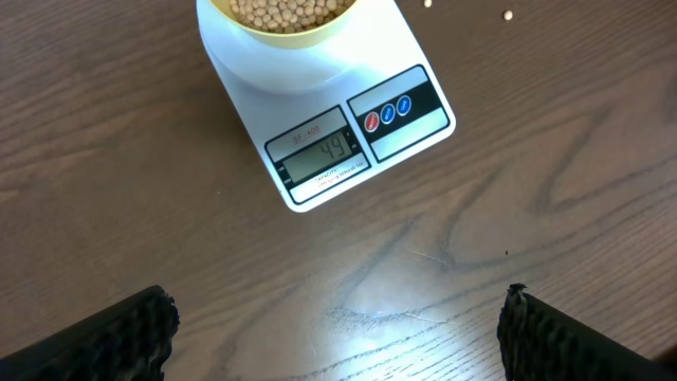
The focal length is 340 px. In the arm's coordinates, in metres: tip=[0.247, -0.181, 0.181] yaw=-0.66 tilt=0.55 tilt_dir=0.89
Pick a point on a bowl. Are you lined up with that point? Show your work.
Bowl: at (286, 39)
Spot straight below the gripper: (337, 253)
Error right in the picture ≈ -0.035 m
Error up in the picture ≈ 0.140 m
Picture right, in the arm's axes = (cos(yaw), sin(yaw)) = (cos(-0.66), sin(-0.66)) = (0.790, -0.613)
Picture up, in the arm's axes = (-sin(yaw), cos(yaw)) = (0.613, 0.790)
Move = error right × picture right + error up × picture up = -0.035 × (0.790, -0.613) + 0.140 × (0.613, 0.790) = (0.058, 0.132) m
Goal = tip + move = (0.247, -0.181) + (0.058, 0.132) = (0.305, -0.049) m
Distance to move = √(0.058² + 0.132²) = 0.144 m
Lined up (within 0.02 m)? 0.144 ≥ 0.02, so no
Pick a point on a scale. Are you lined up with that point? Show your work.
Scale: at (412, 64)
Spot straight below the gripper: (337, 253)
Error right in the picture ≈ 0.057 m
Error up in the picture ≈ 0.150 m
Picture right, in the arm's axes = (cos(yaw), sin(yaw)) = (cos(-0.66), sin(-0.66)) = (0.790, -0.613)
Picture up, in the arm's axes = (-sin(yaw), cos(yaw)) = (0.613, 0.790)
Move = error right × picture right + error up × picture up = 0.057 × (0.790, -0.613) + 0.150 × (0.613, 0.790) = (0.137, 0.084) m
Goal = tip + move = (0.247, -0.181) + (0.137, 0.084) = (0.384, -0.097) m
Distance to move = √(0.137² + 0.084²) = 0.161 m
Lined up (within 0.02 m)? 0.161 ≥ 0.02, so no
